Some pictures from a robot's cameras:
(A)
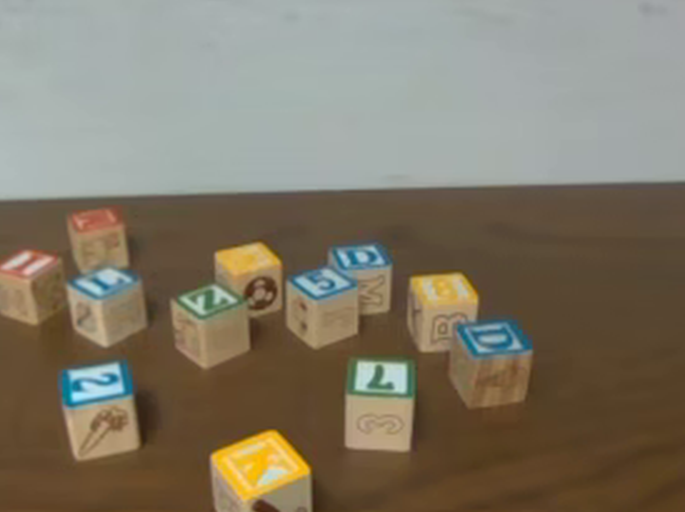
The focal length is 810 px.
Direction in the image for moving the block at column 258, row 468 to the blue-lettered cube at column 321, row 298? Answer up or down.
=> up
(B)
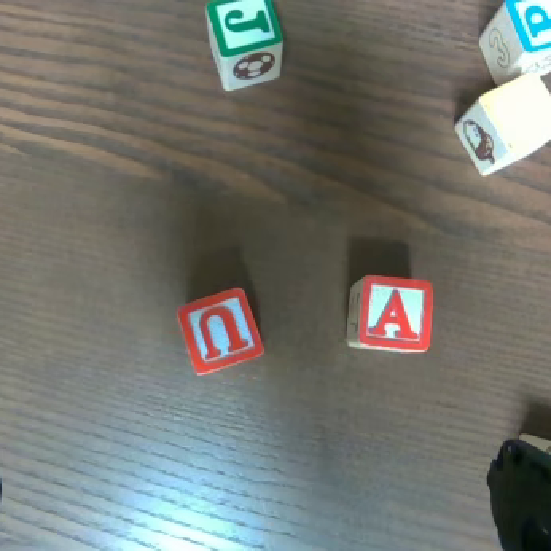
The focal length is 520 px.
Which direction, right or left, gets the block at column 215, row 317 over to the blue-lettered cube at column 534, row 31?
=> right
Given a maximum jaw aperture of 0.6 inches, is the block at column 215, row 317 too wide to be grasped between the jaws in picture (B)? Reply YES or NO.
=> YES
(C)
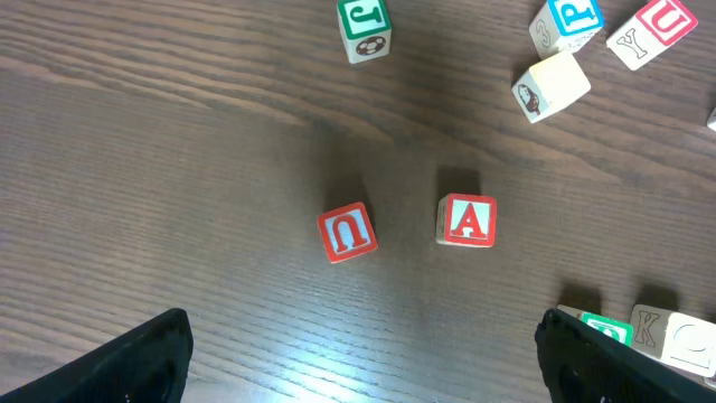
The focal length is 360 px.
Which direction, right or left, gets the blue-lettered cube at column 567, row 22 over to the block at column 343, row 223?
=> left
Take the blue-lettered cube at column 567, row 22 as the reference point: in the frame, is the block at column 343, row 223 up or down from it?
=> down
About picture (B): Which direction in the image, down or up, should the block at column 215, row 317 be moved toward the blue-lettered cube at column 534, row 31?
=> up
